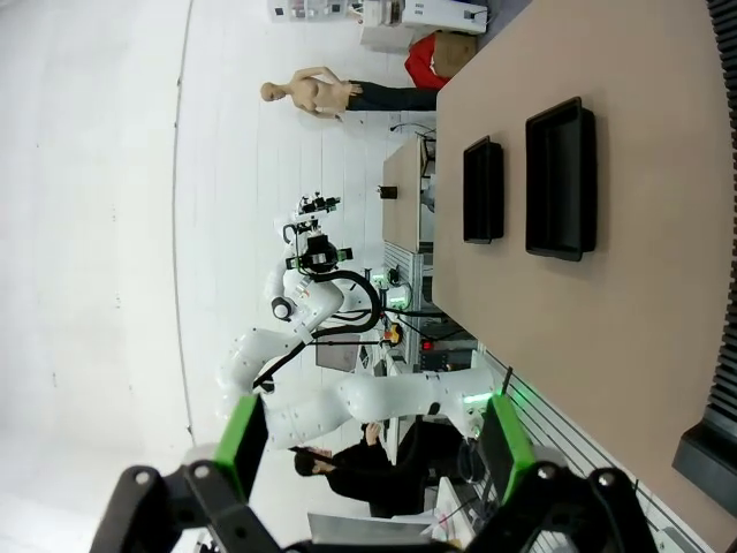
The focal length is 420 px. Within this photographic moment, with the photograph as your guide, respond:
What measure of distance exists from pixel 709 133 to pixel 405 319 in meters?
1.95

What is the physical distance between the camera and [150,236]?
3274 millimetres

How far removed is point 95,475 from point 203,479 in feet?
15.56

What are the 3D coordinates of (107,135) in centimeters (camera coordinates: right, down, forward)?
(-237.6, -137.4, 304.0)

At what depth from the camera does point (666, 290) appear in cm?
31.5

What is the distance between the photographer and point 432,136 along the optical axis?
11.945ft

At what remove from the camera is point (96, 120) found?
298.8cm

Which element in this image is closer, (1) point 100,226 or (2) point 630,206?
(2) point 630,206

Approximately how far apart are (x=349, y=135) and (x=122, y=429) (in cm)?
361.9

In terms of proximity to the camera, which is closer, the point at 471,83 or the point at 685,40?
the point at 685,40

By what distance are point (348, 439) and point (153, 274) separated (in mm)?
2407

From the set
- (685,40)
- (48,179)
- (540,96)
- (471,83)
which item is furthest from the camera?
(48,179)

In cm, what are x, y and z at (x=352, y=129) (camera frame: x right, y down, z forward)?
(-14.7, -141.2, 352.5)

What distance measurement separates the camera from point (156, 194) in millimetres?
3226

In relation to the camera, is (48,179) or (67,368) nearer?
(48,179)

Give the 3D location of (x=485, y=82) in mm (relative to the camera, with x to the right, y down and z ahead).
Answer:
(229, -403, 723)

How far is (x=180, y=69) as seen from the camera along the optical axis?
3.08m

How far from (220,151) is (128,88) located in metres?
1.14

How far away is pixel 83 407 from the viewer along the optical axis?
335.0cm

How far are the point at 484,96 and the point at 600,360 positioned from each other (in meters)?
0.56

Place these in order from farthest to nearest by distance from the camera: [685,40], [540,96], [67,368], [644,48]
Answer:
[67,368] > [540,96] > [644,48] > [685,40]

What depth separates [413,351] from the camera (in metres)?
2.19

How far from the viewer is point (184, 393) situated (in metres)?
3.53
